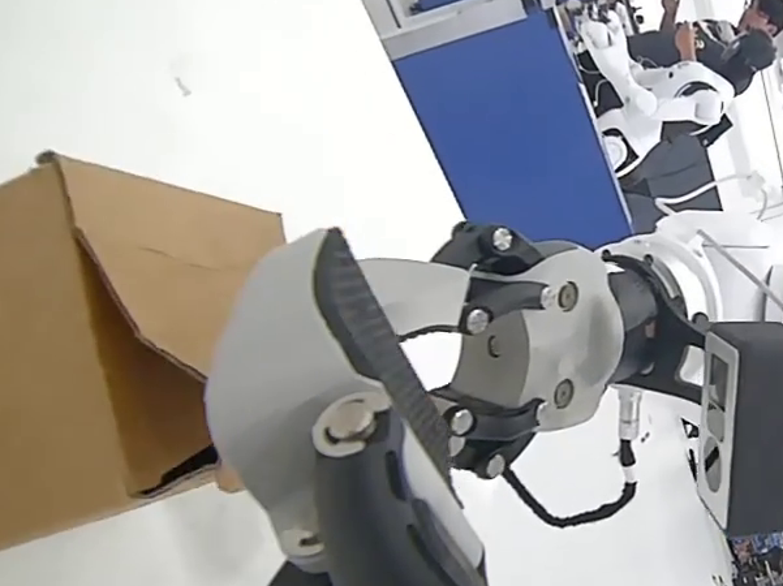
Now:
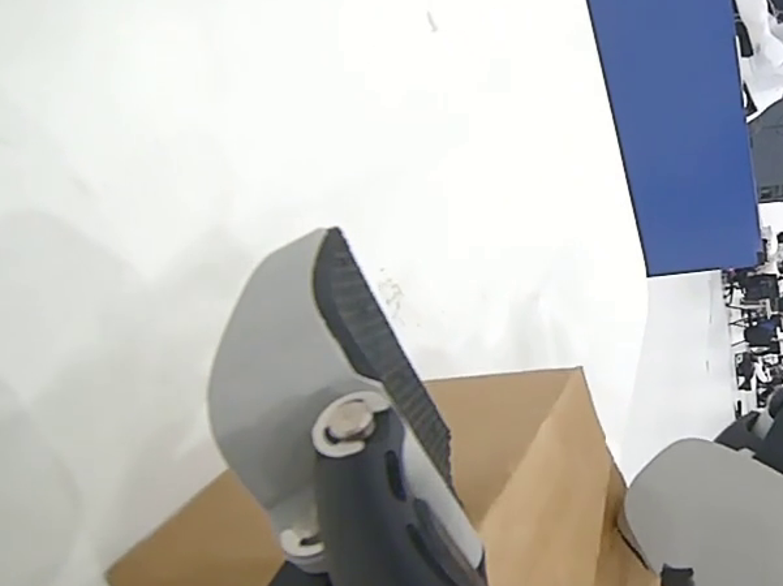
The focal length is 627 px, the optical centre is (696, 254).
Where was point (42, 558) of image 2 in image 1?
out of view
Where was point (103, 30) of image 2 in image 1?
out of view
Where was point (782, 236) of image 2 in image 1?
hidden
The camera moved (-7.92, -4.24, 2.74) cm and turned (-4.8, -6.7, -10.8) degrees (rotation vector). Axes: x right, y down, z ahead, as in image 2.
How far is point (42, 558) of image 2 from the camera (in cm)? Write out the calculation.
In image 1: out of view, so can't triangulate
Depth ≈ 10.6 cm
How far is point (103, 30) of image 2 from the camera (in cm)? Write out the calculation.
In image 1: out of view, so can't triangulate
Depth ≈ 12.9 cm
